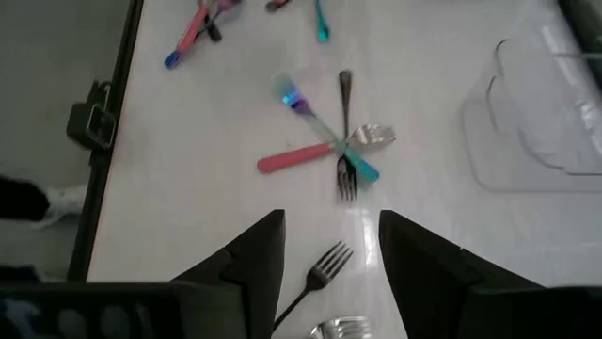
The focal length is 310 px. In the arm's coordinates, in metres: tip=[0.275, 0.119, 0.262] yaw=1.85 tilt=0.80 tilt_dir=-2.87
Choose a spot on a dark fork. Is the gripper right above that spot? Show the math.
Dark fork: at (315, 273)
Going straight down, the gripper lands at: (312, 285)
Error right in the picture: about 0.005 m
Error up in the picture: about 0.013 m
Picture right, in the arm's axes = (cos(yaw), sin(yaw)) = (cos(1.85), sin(1.85)) = (-0.276, 0.961)
Picture up, in the arm's axes = (-sin(yaw), cos(yaw)) = (-0.961, -0.276)
Move = error right * picture right + error up * picture up = 0.005 * (-0.276, 0.961) + 0.013 * (-0.961, -0.276) = (-0.014, 0.001) m
Target = tip + move = (0.275, 0.119) + (-0.014, 0.001) = (0.261, 0.120) m
Length of the move = sqrt((-0.014)^2 + 0.001^2) = 0.014 m
Lined up (within 0.02 m)? 0.014 < 0.02, so yes
